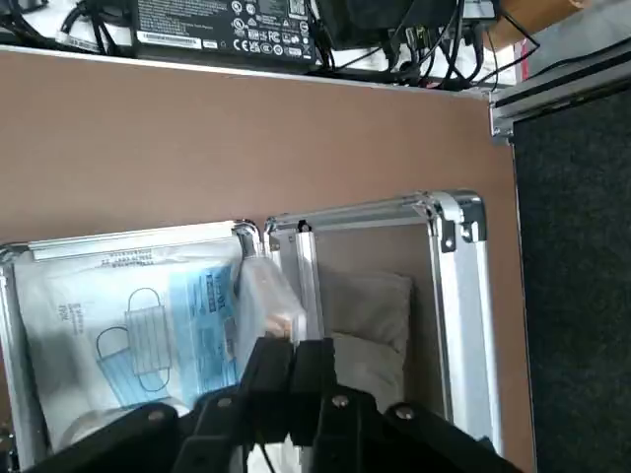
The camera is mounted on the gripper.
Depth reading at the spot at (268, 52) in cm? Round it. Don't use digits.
thirty-nine centimetres
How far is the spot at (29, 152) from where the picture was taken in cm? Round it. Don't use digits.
thirty-two centimetres
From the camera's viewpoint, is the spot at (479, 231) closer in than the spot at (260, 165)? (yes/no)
yes
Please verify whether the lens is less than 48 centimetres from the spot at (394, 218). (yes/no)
yes
